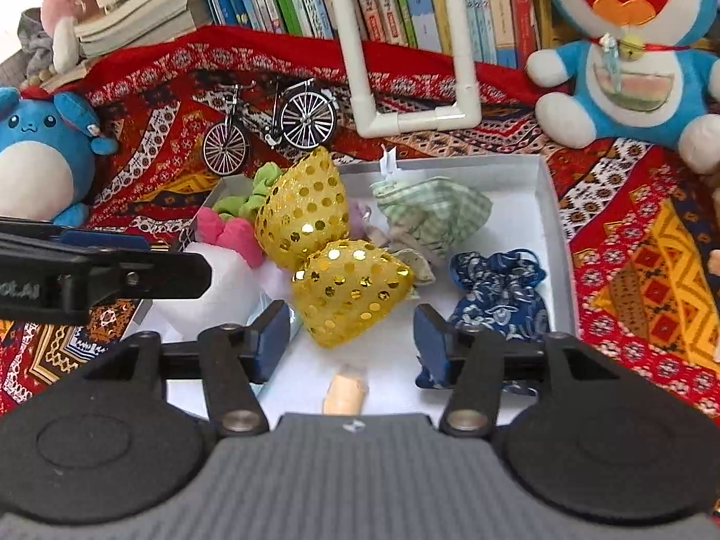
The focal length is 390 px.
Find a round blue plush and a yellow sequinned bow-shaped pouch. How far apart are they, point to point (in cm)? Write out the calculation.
Round blue plush: at (28, 155), depth ~ 37.0 cm
Yellow sequinned bow-shaped pouch: at (350, 285), depth ~ 20.9 cm
Difference in the image plane ~ 44.5 cm
Depth difference = 37.0 - 20.9 = 16.1 cm
Total distance = sqrt(difference in the image plane**2 + depth difference**2) = sqrt(44.5**2 + 16.1**2) = 47.3 cm
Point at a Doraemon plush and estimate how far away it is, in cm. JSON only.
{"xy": [630, 16], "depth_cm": 22.1}
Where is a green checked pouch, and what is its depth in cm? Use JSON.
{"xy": [432, 207], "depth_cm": 22.9}
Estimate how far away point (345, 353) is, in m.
0.235
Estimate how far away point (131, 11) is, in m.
0.351
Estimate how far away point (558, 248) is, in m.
0.220
